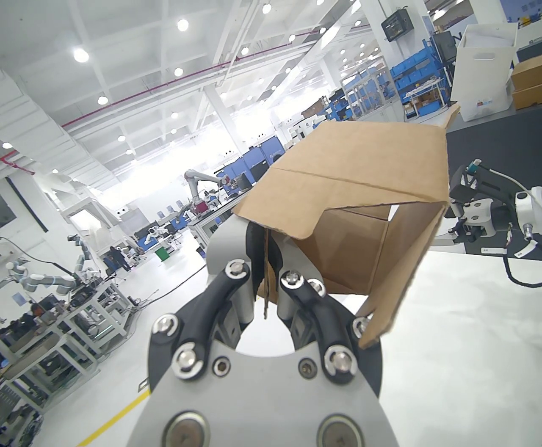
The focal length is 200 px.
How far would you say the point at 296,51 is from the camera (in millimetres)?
7282

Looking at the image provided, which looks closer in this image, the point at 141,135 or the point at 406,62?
the point at 406,62

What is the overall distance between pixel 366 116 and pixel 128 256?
29.975 feet

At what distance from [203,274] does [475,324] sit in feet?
12.299

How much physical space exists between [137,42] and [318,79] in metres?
6.025

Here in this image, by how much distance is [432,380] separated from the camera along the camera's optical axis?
374mm

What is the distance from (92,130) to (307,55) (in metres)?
7.726

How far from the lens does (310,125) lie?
469.0cm

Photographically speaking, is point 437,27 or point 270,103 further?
point 270,103

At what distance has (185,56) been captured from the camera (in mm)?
5506

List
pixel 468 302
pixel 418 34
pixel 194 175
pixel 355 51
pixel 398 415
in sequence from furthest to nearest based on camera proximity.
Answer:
pixel 355 51 → pixel 418 34 → pixel 194 175 → pixel 468 302 → pixel 398 415

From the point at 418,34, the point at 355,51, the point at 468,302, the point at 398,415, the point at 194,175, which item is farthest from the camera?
the point at 355,51

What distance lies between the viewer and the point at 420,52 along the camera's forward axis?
15.609 feet

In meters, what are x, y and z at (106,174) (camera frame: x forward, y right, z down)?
(6.881, -5.561, -1.814)

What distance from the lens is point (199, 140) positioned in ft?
26.056

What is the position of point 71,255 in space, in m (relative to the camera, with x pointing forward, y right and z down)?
(5.429, -5.455, 0.840)

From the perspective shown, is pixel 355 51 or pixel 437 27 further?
pixel 355 51

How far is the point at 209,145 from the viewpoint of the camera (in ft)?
26.222

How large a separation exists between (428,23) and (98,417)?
9.863 m

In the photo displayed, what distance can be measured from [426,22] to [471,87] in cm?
700.5

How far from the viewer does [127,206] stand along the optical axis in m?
7.524

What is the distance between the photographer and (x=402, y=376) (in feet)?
1.353

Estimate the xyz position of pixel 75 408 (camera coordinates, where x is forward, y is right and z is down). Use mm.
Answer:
(2131, -2281, 2201)
